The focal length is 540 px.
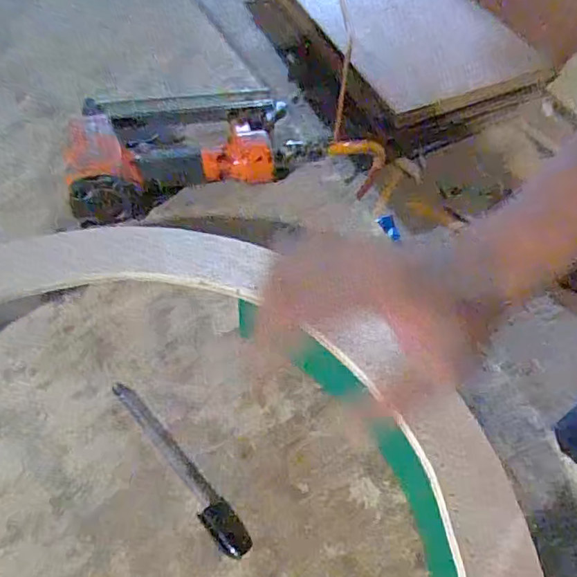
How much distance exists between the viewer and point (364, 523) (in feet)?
1.208

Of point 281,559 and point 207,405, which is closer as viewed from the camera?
point 281,559

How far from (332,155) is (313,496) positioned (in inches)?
13.90

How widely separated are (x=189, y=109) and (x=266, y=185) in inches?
5.00

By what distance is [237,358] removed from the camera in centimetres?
44.0

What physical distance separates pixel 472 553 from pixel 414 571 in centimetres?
7.0

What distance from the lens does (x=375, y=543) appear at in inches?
14.24

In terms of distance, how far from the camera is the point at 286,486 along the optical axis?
1.250ft

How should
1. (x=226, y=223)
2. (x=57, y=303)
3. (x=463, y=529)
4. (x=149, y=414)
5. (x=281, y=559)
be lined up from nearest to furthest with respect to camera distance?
1. (x=463, y=529)
2. (x=281, y=559)
3. (x=149, y=414)
4. (x=57, y=303)
5. (x=226, y=223)

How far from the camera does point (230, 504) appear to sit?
37.0 cm

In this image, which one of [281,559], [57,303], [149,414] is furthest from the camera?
[57,303]

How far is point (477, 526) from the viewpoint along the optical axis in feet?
1.005

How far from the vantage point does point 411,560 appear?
0.356 m

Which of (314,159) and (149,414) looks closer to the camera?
(149,414)

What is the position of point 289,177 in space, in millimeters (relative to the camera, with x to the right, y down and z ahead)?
(1, -117, 563)

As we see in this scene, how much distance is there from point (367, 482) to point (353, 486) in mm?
11

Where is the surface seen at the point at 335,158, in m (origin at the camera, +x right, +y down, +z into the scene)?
(0.050, -0.140, 0.578)

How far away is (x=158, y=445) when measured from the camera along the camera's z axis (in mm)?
391

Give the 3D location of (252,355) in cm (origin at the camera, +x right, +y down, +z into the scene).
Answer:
(-2.9, 5.6, 44.0)

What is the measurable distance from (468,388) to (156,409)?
24.7cm

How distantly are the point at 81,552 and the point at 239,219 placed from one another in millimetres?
315

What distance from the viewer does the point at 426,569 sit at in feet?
1.163
